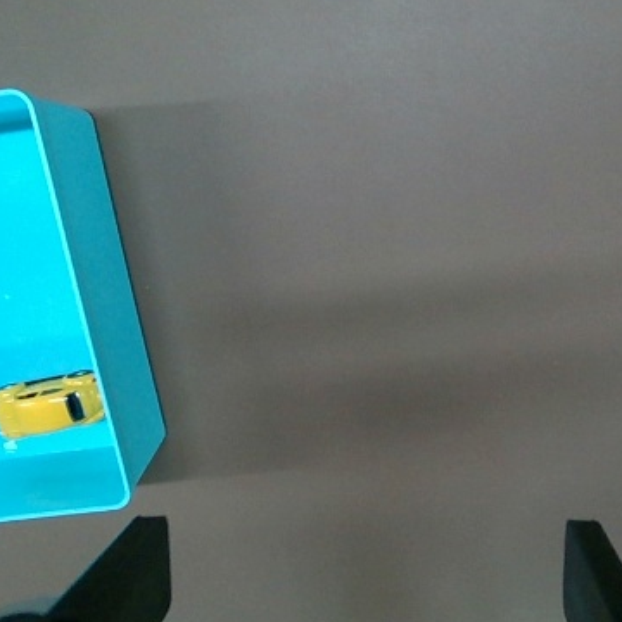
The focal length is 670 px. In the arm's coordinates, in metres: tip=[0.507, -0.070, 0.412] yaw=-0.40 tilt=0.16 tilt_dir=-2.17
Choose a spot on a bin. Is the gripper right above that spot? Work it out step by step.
Bin: pixel (114, 322)
Spot straight below the gripper: (416, 232)
Offset right in the image ≈ -0.244 m
Offset up in the image ≈ -0.061 m
Image right, in the arm's axes = (cos(yaw), sin(yaw)) = (cos(-0.40), sin(-0.40)) = (0.921, -0.389)
Image up, in the arm's axes = (-sin(yaw), cos(yaw)) = (0.389, 0.921)
Move = offset right × image right + offset up × image up = -0.244 × (0.921, -0.389) + (-0.061) × (0.389, 0.921) = (-0.248, 0.039) m
New position = tip + move = (0.507, -0.070) + (-0.248, 0.039) = (0.259, -0.031) m
Length of the move = √((-0.248)² + 0.039²) = 0.251 m
Lined up (within 0.02 m)? 0.251 ≥ 0.02, so no
